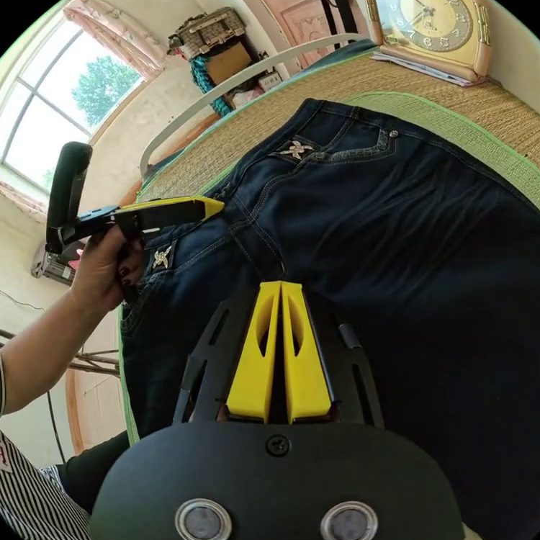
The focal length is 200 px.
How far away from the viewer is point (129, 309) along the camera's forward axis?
8.68 inches

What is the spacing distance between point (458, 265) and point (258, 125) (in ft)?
1.18

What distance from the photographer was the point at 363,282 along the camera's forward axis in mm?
130

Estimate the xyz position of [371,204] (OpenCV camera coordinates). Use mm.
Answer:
(84, -56, 149)

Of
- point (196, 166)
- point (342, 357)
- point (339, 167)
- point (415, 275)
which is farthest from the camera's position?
point (196, 166)

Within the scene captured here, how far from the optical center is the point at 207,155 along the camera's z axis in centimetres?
34.6

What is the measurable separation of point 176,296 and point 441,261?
245 mm

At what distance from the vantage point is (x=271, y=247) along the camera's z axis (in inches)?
6.90

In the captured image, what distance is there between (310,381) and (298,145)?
246 mm

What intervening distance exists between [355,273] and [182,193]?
32.1cm

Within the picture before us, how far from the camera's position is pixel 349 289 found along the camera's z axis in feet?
0.43

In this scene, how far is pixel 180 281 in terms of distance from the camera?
21.3cm

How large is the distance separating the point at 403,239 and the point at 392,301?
50 mm

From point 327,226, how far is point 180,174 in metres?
0.35

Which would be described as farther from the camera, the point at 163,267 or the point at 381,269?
the point at 163,267

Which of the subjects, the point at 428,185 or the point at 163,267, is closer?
the point at 428,185

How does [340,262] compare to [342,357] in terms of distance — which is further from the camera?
[340,262]

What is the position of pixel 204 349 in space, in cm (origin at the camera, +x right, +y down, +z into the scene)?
(-2.7, 3.1, 7.4)

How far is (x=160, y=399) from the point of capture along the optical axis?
0.546ft

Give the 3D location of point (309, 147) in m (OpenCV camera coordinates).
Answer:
(0.044, -0.144, 0.209)

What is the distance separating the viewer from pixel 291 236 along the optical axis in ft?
0.56

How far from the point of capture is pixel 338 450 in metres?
0.04

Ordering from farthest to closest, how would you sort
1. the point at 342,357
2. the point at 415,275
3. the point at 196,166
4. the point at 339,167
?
the point at 196,166 > the point at 339,167 > the point at 415,275 > the point at 342,357
